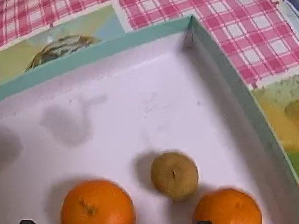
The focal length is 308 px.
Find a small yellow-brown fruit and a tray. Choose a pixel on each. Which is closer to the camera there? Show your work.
Small yellow-brown fruit: pixel (173, 176), depth ≈ 15.7 cm
Tray: pixel (195, 65), depth ≈ 20.8 cm
Compare the depths: 15.7 < 20.8
Closer to the camera: small yellow-brown fruit
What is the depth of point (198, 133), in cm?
18.7
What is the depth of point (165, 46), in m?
0.21
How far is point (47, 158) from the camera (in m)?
0.20
